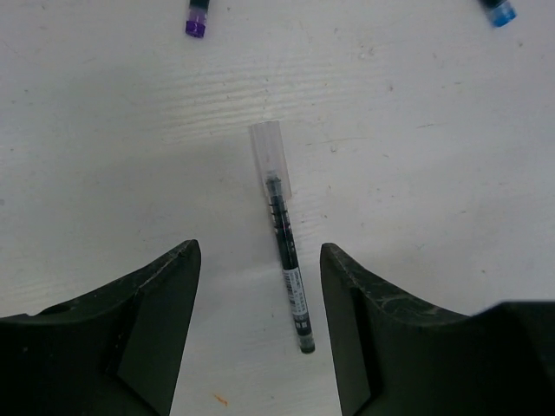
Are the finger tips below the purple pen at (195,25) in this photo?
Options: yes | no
yes
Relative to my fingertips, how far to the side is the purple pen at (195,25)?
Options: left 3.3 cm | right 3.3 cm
left 3.3 cm
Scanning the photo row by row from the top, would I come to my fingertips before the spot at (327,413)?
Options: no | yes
yes
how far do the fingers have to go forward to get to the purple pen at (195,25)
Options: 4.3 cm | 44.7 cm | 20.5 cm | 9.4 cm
9.4 cm
